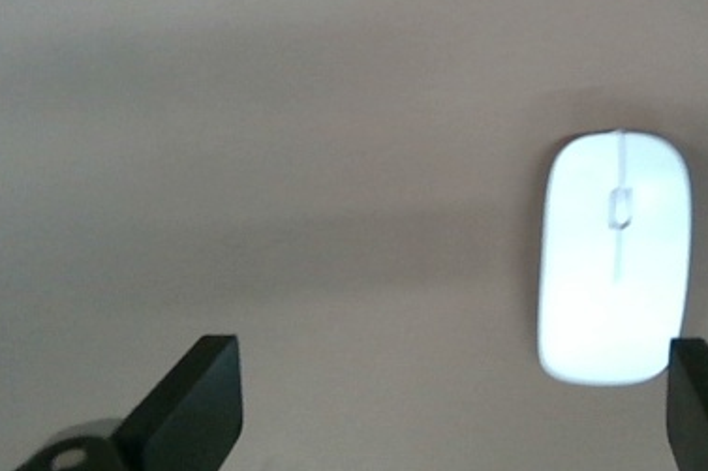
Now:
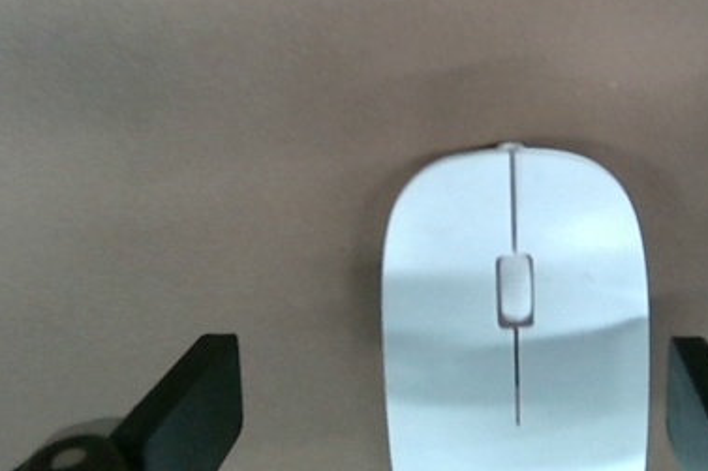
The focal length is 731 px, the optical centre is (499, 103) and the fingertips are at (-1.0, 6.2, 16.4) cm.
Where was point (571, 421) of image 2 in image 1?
[645, 284]
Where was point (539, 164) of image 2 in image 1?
[636, 141]
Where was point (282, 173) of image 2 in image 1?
[491, 137]
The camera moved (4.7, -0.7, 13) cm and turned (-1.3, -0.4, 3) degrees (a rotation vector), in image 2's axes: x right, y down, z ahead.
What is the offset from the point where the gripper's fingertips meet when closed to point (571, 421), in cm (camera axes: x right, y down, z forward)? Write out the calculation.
Same point in image 1: (645, 284)
Lens distortion: small
With the camera's turn undone = (645, 284) rotated by (1.3, 0.4, -3) degrees = (658, 259)
Parallax in y = 259 - 421 = -162 px
Pixels from centre = 259 - 103 = 156 px
Depth = (focal length · move down - pixels from centre · move ahead) / parallax = (731 · (-0.7) - 156 · 13) / (-162) = (-511.7 - 2028) / (-162) = -2539.7 / (-162) = 15.7 cm
Right of the camera = (x - centre x) · depth / focal length = (571 - 499) · 15.7 / 731 = 1.5 cm
Down from the camera = (y - centre y) · depth / focal length = (421 - 103) · 15.7 / 731 = 6.8 cm
From the fingertips = (right, down, depth) - fingertips = (1.5, 6.8, 15.7) - (-1.0, 6.2, 16.4) = (2.5, 0.6, -0.7) cm
Would the fingertips close on that exact spot? maybe
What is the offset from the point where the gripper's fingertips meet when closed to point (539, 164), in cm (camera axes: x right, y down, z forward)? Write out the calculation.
Same point in image 1: (636, 141)
Lens distortion: small
With the camera's turn undone = (636, 141) rotated by (1.3, 0.4, -3) degrees = (643, 117)
Parallax in x = 643 - 539 = 104 px
Pixels from centre = 643 - 499 = 144 px
Depth = (focal length · move right - pixels from centre · move ahead) / parallax = (731 · 4.7 - 144 · 13) / 104 = (3435.7 - 1872) / 104 = 1563.7 / 104 = 15.0 cm
Right of the camera = (x - centre x) · depth / focal length = (539 - 499) · 15.0 / 731 = 0.8 cm
Down from the camera = (y - centre y) · depth / focal length = (164 - 103) · 15.0 / 731 = 1.3 cm
From the fingertips = (right, down, depth) - fingertips = (0.8, 1.3, 15.0) - (-1.0, 6.2, 16.4) = (1.8, -4.9, -1.4) cm
Would the fingertips close on that exact spot? no
